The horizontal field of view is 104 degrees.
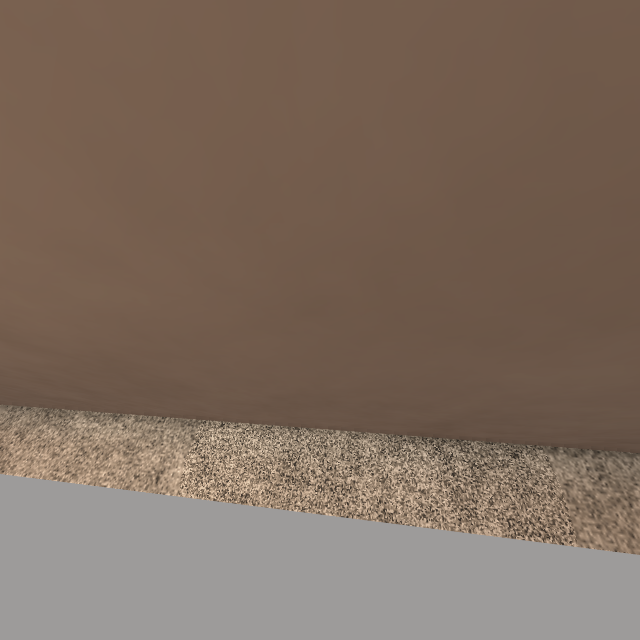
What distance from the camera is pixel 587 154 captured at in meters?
0.118

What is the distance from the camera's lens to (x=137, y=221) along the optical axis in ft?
0.575

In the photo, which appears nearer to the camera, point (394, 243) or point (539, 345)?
point (394, 243)

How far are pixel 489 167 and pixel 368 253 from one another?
0.080 metres

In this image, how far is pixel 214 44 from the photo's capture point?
98 millimetres

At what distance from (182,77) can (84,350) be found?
1.567 feet

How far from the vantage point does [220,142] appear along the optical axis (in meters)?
0.127

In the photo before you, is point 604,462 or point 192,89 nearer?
point 192,89

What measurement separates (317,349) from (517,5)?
11.60 inches

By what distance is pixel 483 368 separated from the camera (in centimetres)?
33.6

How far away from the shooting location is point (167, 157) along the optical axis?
0.136 meters

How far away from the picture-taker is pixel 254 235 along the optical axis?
0.177 metres

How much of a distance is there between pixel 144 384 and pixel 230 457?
489mm

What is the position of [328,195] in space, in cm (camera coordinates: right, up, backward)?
(0.5, 7.3, -14.7)

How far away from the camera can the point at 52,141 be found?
13.4cm

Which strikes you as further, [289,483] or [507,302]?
[289,483]

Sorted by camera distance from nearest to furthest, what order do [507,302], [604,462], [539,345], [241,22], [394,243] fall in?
[241,22]
[394,243]
[507,302]
[539,345]
[604,462]

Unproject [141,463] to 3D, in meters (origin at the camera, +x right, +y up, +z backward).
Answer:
(-0.667, -0.536, -0.933)

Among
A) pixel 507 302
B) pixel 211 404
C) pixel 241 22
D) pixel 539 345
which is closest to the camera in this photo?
pixel 241 22

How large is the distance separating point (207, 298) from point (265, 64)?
0.193 metres

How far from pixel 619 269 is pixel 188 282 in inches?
13.18

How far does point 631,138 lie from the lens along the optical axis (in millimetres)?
111

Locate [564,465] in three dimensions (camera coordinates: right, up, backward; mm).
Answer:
(766, -456, -783)
